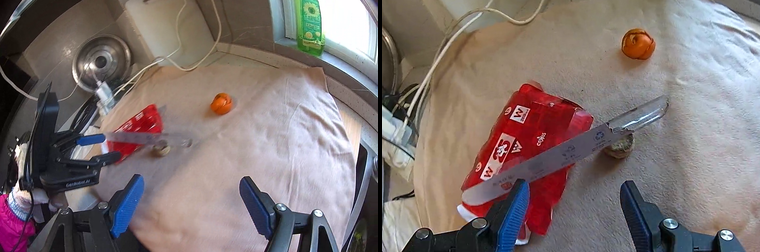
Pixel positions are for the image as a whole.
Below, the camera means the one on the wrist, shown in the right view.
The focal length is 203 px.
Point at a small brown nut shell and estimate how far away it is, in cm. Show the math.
Position in the image: (618, 147)
Opposite edges: (609, 155), (634, 142)
Apparent size = √((634 - 609)² + (155 - 142)²) = 28 px
True size ≈ 2.9 cm
Distance from the camera = focal length · true size / apparent size = 203 · 2.9 / 28 = 21.0 cm
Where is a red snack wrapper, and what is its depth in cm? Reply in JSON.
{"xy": [523, 152], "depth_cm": 19.5}
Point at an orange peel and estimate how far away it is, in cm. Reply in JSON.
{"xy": [638, 44], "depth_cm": 25.0}
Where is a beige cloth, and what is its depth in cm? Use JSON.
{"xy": [703, 139], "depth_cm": 18.6}
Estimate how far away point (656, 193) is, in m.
0.178
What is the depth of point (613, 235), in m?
0.170
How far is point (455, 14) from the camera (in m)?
0.287
